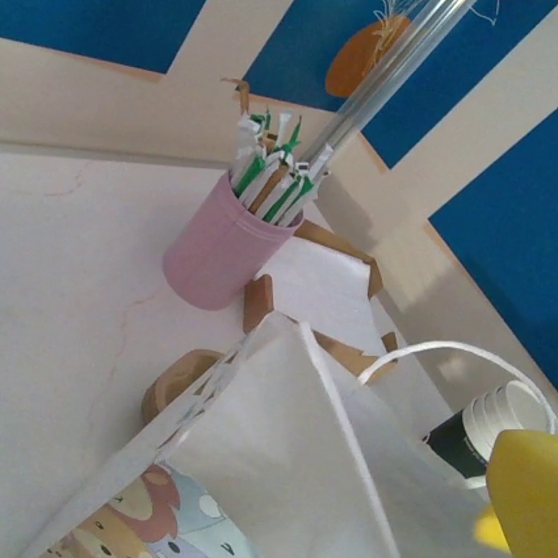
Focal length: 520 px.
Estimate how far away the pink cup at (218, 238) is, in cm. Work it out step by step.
Physical span ~ 9.7 cm
Edge pixels: (191, 219), (259, 269)
Span in pixels = sqrt((259 - 191)**2 + (269 - 219)**2) = 84 px
Depth = focal length * physical span / span in pixels = 520 * 9.7 / 84 = 60.0 cm
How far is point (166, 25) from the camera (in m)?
0.62
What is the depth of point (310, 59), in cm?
78.7
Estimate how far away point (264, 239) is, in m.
0.55
